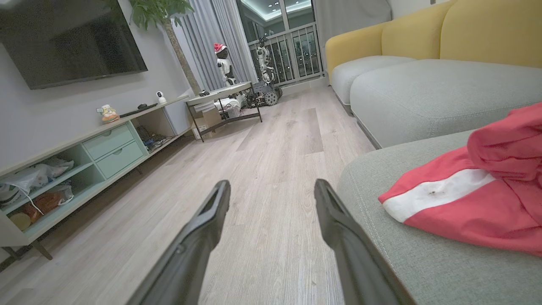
Prompt: How far away from the viewer does the spot at (x=376, y=187) sit?
Response: Maybe 0.39 meters.

Prompt: In this picture, how far from the camera is the spot at (x=157, y=206)?
Response: Approximately 1.31 meters.

Prompt: Find the depth of the spot at (x=202, y=140).
Response: Depth: 2.36 meters.

Prompt: For this image, is the spot at (x=282, y=290) less than 1.4 meters away from the camera?
Response: Yes.

Prompt: From this vantage point, how far off is the spot at (x=161, y=226)?
Response: Somewhere near 1.10 meters.

Prompt: What is the distance between the camera and the spot at (x=201, y=131)?
Response: Its depth is about 2.34 meters.

